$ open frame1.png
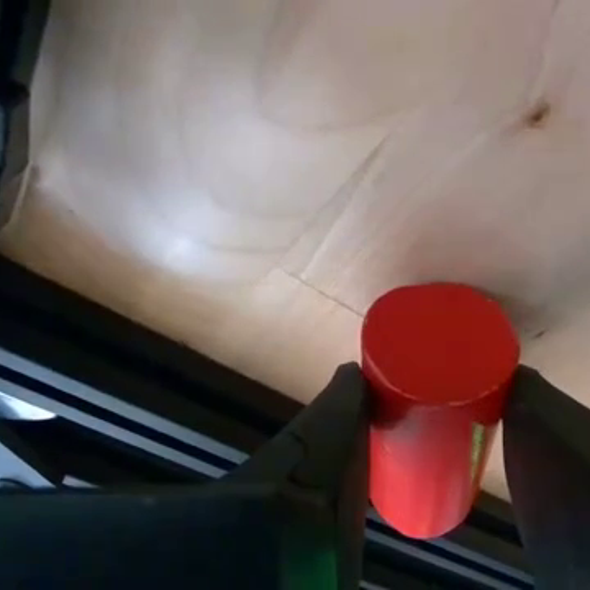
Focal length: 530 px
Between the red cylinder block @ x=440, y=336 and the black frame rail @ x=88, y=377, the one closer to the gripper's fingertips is the red cylinder block.
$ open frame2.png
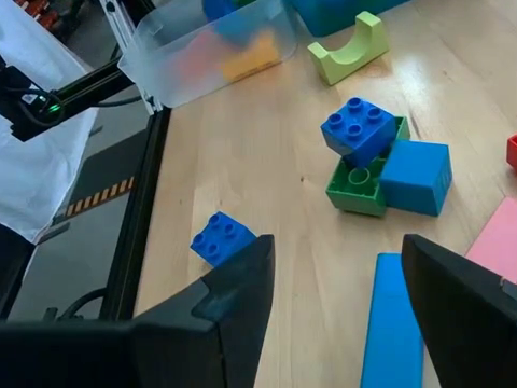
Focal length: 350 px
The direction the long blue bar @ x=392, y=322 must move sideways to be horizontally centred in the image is left.
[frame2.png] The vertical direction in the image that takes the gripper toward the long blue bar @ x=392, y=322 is down.
